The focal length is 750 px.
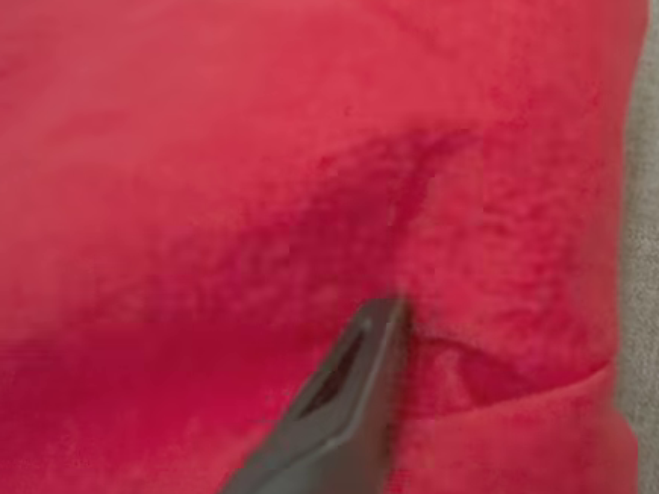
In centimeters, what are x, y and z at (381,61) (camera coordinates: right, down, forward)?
(0.8, -2.7, 11.2)

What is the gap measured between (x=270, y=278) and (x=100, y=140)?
33 mm

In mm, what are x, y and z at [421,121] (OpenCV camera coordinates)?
(13, -18, 107)

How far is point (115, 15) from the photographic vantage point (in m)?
0.147

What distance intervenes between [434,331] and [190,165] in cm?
4.0

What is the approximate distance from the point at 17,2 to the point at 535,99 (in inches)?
3.91

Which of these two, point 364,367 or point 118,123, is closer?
point 364,367

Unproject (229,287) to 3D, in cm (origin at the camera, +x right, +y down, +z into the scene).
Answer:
(-1.3, 0.6, 11.2)

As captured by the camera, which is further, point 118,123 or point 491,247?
point 118,123

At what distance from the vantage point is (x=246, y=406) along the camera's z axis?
0.114m

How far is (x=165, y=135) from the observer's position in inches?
4.67

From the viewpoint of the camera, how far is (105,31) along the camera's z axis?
145mm

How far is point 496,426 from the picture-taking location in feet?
0.314

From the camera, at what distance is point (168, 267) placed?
0.112 meters

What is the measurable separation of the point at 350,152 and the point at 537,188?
0.026 metres

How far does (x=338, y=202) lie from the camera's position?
109 mm

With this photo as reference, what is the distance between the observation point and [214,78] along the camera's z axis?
0.122 m

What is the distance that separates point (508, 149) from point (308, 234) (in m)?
0.030

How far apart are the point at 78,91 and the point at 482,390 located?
79mm

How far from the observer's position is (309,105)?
0.370 feet
